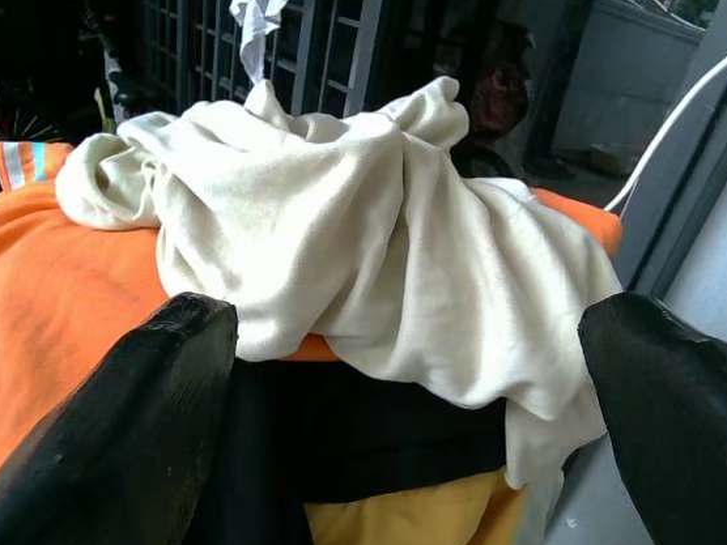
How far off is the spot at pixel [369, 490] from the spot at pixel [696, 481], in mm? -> approximately 184 mm
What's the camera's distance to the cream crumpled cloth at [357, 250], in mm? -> approximately 203 mm
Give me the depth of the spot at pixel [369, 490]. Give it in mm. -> approximately 234 mm
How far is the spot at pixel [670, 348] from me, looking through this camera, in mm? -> approximately 75 mm
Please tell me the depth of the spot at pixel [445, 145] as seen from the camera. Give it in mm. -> approximately 292 mm
